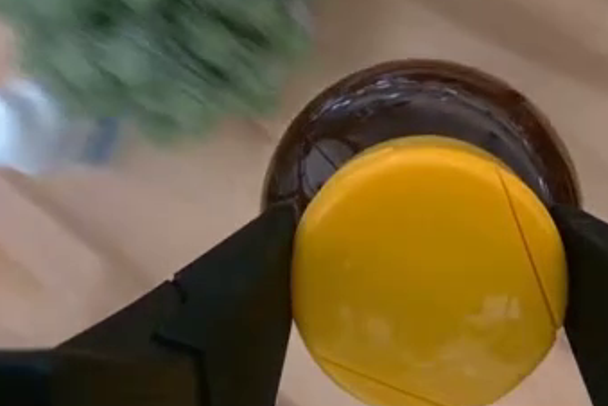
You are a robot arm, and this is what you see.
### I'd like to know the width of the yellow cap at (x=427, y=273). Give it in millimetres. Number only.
45

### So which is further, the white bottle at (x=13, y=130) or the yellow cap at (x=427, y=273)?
white bottle

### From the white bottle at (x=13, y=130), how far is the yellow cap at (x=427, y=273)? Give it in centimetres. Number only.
30.1

